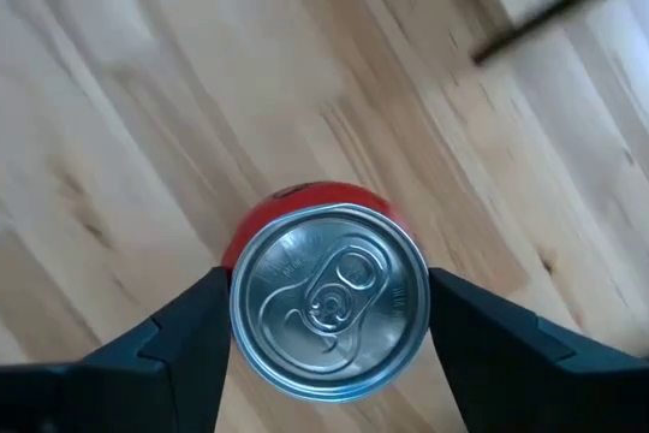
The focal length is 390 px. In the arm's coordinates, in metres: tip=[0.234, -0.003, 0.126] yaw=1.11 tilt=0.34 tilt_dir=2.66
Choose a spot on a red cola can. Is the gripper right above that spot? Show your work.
Red cola can: at (331, 301)
Where the gripper would land: (340, 286)
Offset right in the image ≈ -0.004 m
Offset up in the image ≈ -0.003 m
Image right, in the arm's axes = (cos(yaw), sin(yaw)) = (cos(1.11), sin(1.11)) = (0.445, 0.896)
Image up, in the arm's axes = (-sin(yaw), cos(yaw)) = (-0.896, 0.445)
Move = offset right × image right + offset up × image up = -0.004 × (0.445, 0.896) + (-0.003) × (-0.896, 0.445) = (0.001, -0.005) m
Target = tip + move = (0.234, -0.003) + (0.001, -0.005) = (0.235, -0.008) m
Length of the move = √(0.001² + (-0.005)²) = 0.005 m
Lined up (within 0.02 m)? 0.005 < 0.02, so yes
